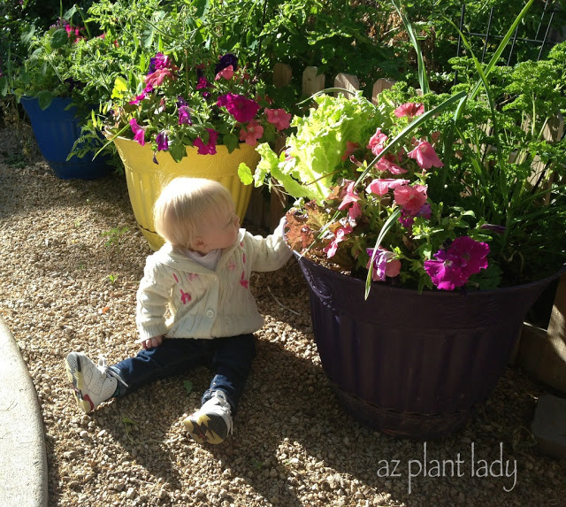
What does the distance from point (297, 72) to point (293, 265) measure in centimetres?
97

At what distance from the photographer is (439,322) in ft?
5.54

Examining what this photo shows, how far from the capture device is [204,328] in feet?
7.66

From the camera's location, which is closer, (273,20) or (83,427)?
(83,427)

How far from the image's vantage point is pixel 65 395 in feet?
7.43

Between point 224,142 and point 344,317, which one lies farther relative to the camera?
point 224,142

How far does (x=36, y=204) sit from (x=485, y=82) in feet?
9.95

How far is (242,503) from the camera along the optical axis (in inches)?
73.2

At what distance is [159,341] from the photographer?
235cm

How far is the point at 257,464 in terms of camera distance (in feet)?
6.53

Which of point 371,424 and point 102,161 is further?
point 102,161

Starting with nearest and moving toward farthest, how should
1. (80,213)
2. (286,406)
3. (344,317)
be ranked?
(344,317)
(286,406)
(80,213)

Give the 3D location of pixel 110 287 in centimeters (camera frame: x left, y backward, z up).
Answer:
(83, -294, -16)

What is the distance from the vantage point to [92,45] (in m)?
3.45

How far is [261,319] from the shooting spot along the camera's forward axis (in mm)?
2496

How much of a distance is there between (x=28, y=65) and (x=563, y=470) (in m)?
3.66

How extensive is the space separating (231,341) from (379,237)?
1065 millimetres

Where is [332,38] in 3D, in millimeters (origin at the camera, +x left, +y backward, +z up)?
(-221, -2760, 969)

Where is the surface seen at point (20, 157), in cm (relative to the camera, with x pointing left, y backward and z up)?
(194, -454, 71)

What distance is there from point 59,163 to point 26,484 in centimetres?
268

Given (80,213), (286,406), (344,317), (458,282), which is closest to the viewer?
(458,282)

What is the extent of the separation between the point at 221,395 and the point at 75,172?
8.33 ft

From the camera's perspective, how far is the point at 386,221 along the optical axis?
162cm
